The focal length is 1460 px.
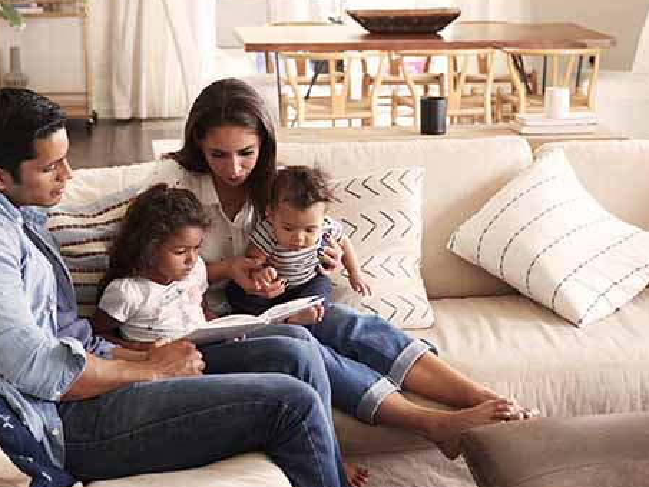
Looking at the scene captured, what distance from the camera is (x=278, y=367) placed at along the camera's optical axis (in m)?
2.94

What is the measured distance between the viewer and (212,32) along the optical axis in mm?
9382

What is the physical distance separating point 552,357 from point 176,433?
3.21 ft

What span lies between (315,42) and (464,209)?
3.13 metres

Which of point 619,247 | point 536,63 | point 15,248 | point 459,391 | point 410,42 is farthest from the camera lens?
point 536,63

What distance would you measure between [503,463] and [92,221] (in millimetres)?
1139

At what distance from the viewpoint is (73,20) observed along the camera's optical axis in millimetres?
9154

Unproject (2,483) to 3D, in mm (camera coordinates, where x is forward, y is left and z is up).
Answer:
(2525, 539, -402)

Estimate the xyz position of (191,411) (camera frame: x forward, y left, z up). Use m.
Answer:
(2.68, 0.24, -0.30)

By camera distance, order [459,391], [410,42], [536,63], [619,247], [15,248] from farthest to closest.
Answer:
[536,63], [410,42], [619,247], [459,391], [15,248]

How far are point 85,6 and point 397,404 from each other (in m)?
6.31

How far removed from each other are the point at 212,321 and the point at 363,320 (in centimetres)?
35

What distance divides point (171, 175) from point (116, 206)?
0.66ft

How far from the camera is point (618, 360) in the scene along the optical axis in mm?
3242

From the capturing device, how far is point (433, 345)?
10.8ft

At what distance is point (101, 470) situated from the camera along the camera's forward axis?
266 cm

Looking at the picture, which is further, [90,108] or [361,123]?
[90,108]

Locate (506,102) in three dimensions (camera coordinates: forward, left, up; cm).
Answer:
(800, -101, 78)

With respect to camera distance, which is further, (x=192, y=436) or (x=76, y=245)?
(x=76, y=245)

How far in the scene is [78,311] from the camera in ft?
10.3

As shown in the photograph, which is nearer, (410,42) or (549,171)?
(549,171)

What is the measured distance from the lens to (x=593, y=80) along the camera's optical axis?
720 centimetres

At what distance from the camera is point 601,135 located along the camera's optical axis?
4.99m
